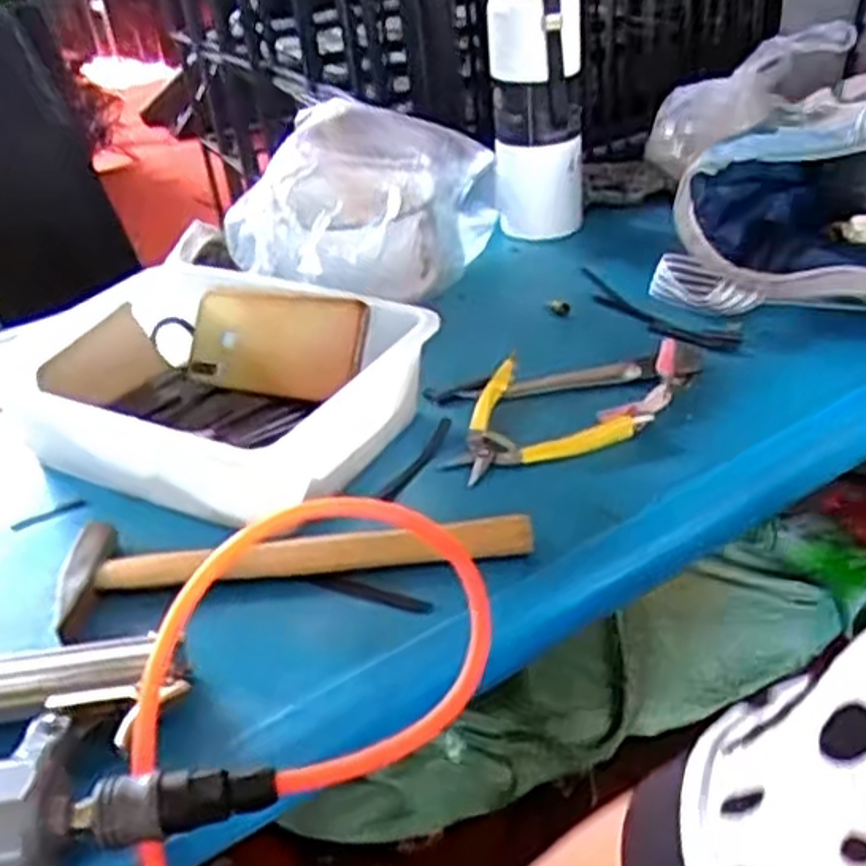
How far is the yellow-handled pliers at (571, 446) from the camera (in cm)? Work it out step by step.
Edges: (487, 380), (634, 436)
Actual size parallel to the image plane ≈ 11.3 cm
Size in pixels = √((634 - 487)² + (436 - 380)²) = 157 px
Focal length ≈ 960 px
Depth = focal length · actual size / size in pixels = 960 · 11.3 / 157 = 69.1 cm
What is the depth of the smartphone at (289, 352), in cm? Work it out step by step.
Edges: (194, 329), (363, 352)
Actual size parallel to the image plane ≈ 12.9 cm
Size in pixels = √((363 - 194)² + (352 - 329)²) = 171 px
Depth = focal length · actual size / size in pixels = 960 · 12.9 / 171 = 72.4 cm
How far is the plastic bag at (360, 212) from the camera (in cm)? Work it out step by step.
Edges: (224, 215), (497, 215)
Actual size parallel to the image plane ≈ 24.7 cm
Size in pixels = 497 - 224 = 273 px
Depth = focal length · actual size / size in pixels = 960 · 24.7 / 273 = 86.9 cm
